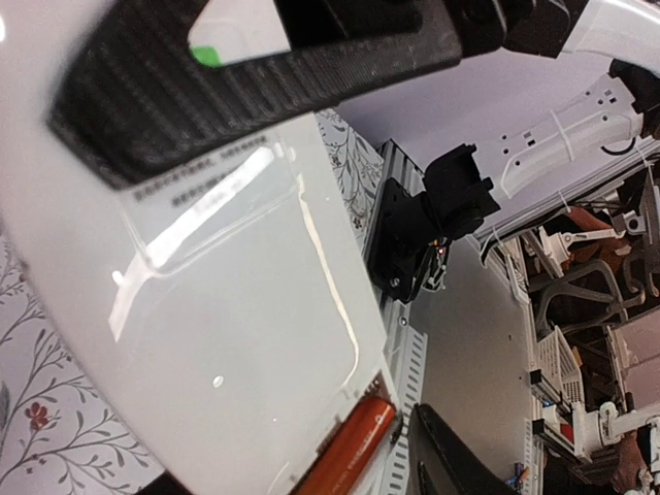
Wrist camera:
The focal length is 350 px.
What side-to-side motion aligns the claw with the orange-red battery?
0.2 cm right
